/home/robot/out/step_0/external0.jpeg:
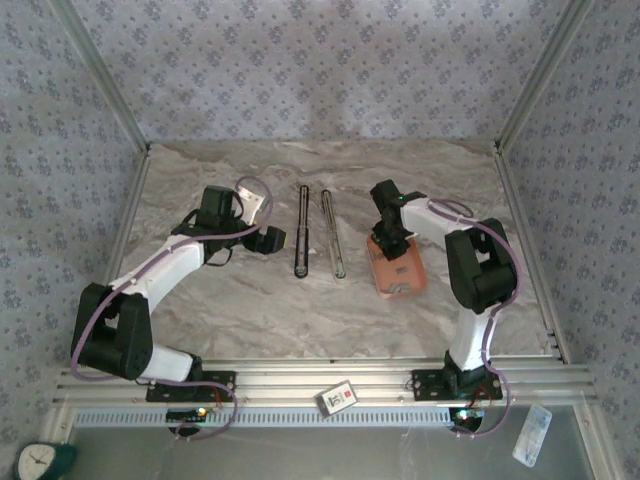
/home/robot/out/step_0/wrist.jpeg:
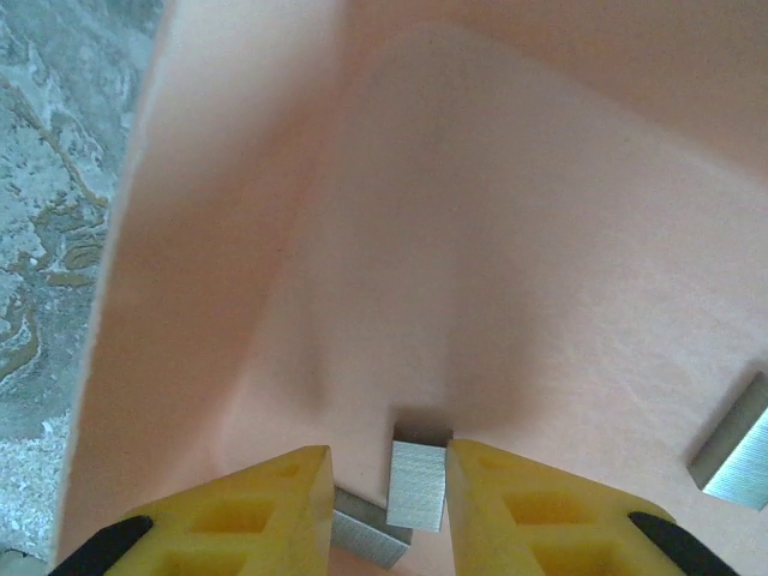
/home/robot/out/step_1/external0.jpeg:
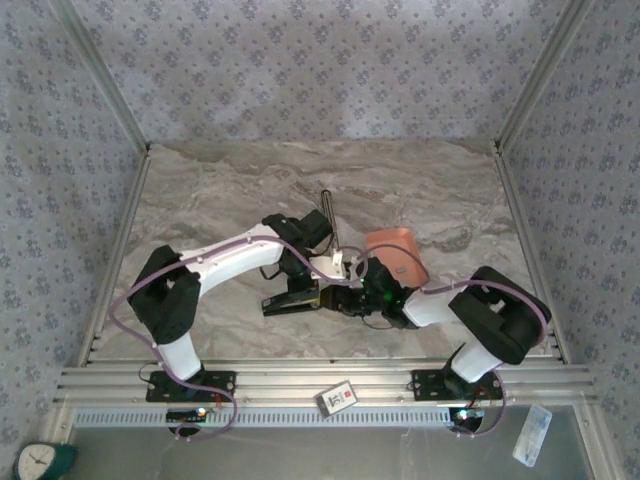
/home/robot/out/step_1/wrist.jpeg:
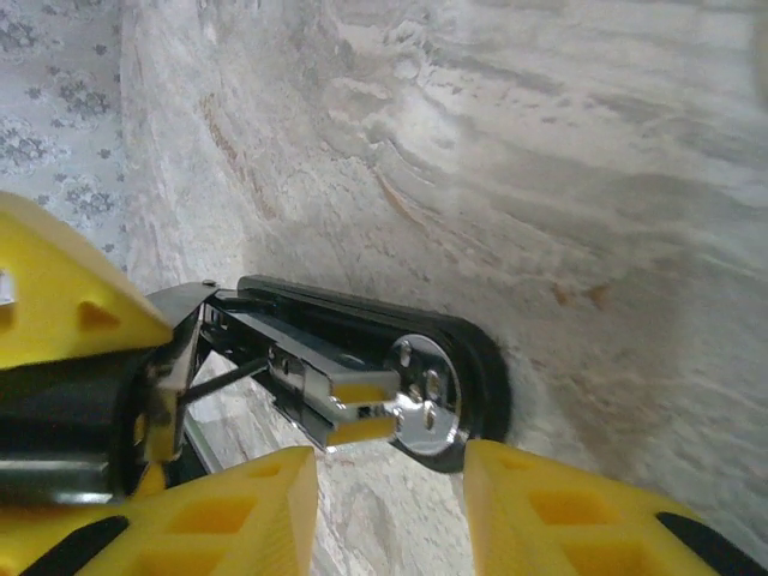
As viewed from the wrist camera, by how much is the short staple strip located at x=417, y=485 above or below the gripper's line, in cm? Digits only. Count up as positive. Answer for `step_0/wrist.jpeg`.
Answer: -0.9
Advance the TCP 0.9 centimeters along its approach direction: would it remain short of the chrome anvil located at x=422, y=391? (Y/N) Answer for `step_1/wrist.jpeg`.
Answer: Y
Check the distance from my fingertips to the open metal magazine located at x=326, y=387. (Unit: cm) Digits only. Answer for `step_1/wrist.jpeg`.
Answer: 2.6
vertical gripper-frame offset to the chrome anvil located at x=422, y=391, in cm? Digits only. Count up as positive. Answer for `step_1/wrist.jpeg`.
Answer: 0.3
